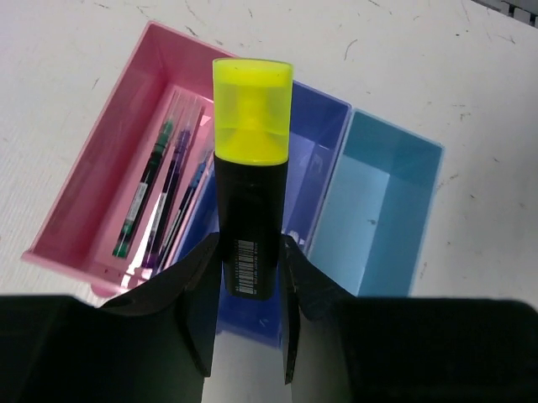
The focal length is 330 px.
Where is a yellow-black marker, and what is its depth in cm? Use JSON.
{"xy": [250, 88], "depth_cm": 10.2}
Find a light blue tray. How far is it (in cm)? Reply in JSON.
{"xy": [371, 230], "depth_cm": 28.8}
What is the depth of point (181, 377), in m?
0.073
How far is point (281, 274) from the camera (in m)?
0.105
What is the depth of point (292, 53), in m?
0.313
